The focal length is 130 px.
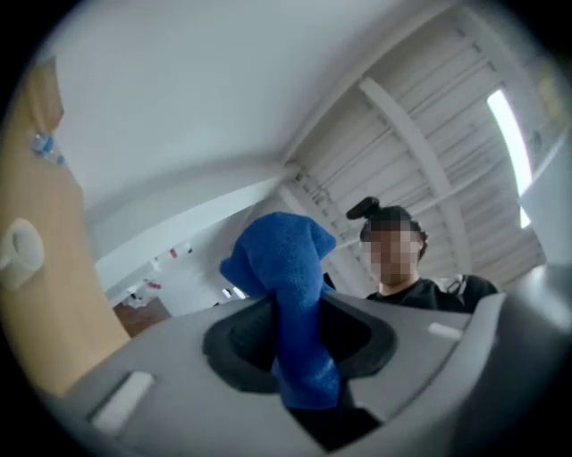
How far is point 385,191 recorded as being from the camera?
1504 millimetres

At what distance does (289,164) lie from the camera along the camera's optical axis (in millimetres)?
1886

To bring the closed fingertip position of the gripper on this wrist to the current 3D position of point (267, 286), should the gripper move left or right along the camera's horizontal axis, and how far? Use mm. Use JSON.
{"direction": "left", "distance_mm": 25}

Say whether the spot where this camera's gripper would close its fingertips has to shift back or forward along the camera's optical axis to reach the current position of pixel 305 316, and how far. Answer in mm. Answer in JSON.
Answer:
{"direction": "back", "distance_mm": 21}

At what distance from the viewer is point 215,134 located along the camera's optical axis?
75.8 centimetres

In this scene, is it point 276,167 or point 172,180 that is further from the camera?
point 276,167

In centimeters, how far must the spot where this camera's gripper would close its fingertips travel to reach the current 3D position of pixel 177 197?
114.4

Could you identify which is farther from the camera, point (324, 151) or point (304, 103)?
point (324, 151)

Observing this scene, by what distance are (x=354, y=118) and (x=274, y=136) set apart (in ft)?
3.277

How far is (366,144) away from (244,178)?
4.871 ft

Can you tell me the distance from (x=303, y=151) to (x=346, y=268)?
1.939 meters

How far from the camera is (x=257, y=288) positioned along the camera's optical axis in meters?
0.109

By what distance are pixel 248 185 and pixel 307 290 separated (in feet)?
4.466

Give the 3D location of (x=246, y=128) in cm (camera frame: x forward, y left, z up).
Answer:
(90.4, 34.9, 78.6)

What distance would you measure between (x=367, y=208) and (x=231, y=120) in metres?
1.009

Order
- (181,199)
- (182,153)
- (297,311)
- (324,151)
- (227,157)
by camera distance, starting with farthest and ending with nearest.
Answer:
(324,151) → (227,157) → (181,199) → (182,153) → (297,311)

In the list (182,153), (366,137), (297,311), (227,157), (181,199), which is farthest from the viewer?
(366,137)

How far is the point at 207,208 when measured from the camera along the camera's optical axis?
105.6 centimetres

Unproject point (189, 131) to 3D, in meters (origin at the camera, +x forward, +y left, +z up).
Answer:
(0.591, 0.605, 0.576)

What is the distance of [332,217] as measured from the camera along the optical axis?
2155 mm

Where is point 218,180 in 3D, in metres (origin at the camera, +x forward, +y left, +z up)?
(1.095, 0.645, 0.422)

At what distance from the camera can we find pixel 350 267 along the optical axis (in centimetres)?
207.2

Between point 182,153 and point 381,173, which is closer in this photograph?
point 182,153

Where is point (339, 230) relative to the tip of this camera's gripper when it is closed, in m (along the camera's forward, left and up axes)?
(2.083, -0.820, -0.005)

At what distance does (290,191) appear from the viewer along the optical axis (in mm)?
1967

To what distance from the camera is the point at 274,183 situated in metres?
1.720

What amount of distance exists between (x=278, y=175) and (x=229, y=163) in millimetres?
646
